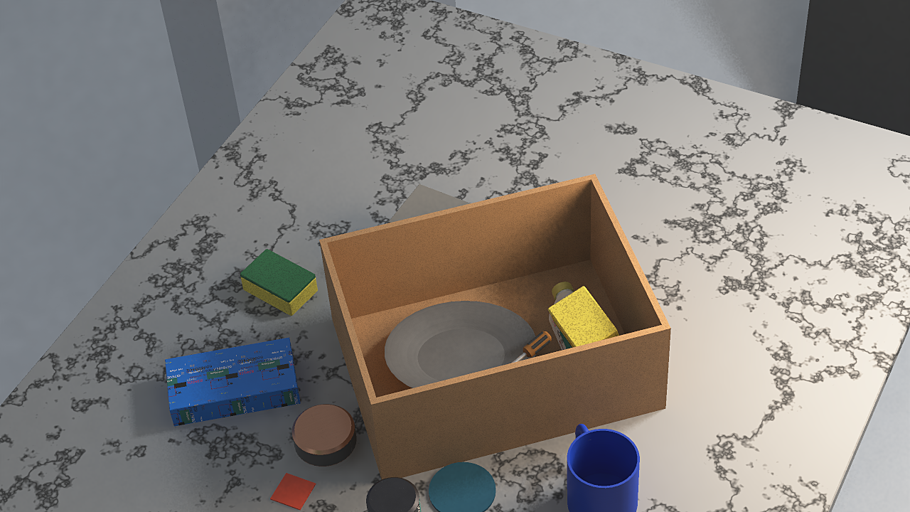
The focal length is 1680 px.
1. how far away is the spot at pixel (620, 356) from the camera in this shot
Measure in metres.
2.18
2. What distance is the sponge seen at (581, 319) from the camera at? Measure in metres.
2.26
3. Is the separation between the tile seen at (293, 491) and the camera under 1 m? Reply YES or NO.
NO
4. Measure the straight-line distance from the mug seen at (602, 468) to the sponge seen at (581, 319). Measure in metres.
0.20
